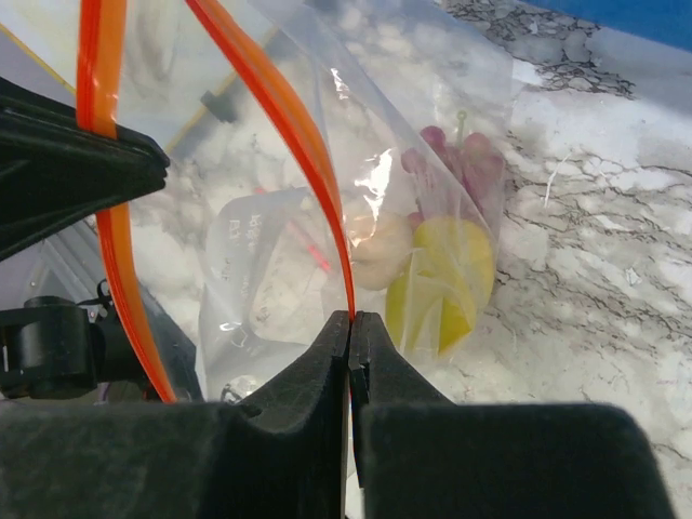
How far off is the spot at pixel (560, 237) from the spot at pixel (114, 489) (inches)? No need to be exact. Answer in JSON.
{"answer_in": 13}
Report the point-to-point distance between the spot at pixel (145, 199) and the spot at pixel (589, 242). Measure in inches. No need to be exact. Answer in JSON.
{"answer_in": 19}
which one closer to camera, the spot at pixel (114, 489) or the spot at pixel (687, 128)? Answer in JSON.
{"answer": "spot at pixel (114, 489)"}
